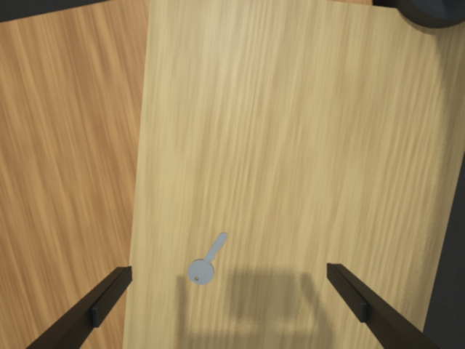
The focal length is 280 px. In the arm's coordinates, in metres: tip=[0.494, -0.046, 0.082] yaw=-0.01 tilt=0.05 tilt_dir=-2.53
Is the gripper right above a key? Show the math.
Key: at (205, 264)
Spot straight below the gripper: (234, 211)
Gap right in the image ≈ -0.027 m
Gap up in the image ≈ -0.050 m
Image right, in the arm's axes = (cos(yaw), sin(yaw)) = (cos(-0.01), sin(-0.01)) = (1.000, -0.010)
Image up, in the arm's axes = (-sin(yaw), cos(yaw)) = (0.010, 1.000)
Move = gap right · image right + gap up · image up = -0.027 · (1.000, -0.010) + (-0.050) · (0.010, 1.000) = (-0.028, -0.050) m
Goal = tip + move = (0.494, -0.046) + (-0.028, -0.050) = (0.466, -0.096) m
Distance to move = √((-0.028)² + (-0.050)²) = 0.057 m
Lined up (within 0.02 m)? 0.057 ≥ 0.02, so no
